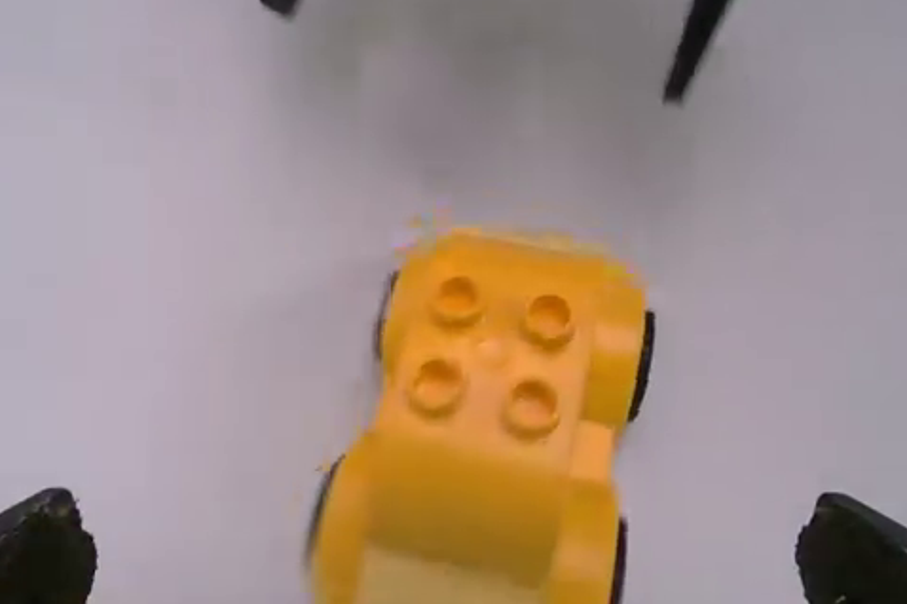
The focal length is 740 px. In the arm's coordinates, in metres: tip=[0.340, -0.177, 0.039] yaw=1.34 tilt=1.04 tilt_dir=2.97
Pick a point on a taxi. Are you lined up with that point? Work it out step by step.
Taxi: pixel (482, 458)
Spot straight below the gripper: (470, 593)
Gap right in the image: about 0.005 m
Gap up in the image: about 0.019 m
Image right, in the arm's axes = (cos(yaw), sin(yaw)) = (cos(1.34), sin(1.34)) = (0.229, 0.973)
Image up, in the arm's axes = (-sin(yaw), cos(yaw)) = (-0.973, 0.229)
Move = gap right * image right + gap up * image up = 0.005 * (0.229, 0.973) + 0.019 * (-0.973, 0.229) = (-0.017, 0.009) m
New position = tip + move = (0.340, -0.177) + (-0.017, 0.009) = (0.323, -0.168) m
Distance to move = sqrt((-0.017)^2 + 0.009^2) = 0.019 m
Lined up (within 0.02 m)? 0.019 < 0.02, so yes
